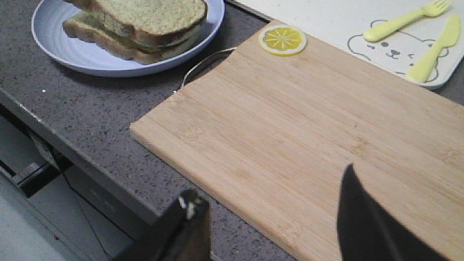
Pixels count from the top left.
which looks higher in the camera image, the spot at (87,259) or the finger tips The finger tips
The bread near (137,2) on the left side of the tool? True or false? True
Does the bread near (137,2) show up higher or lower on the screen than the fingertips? Higher
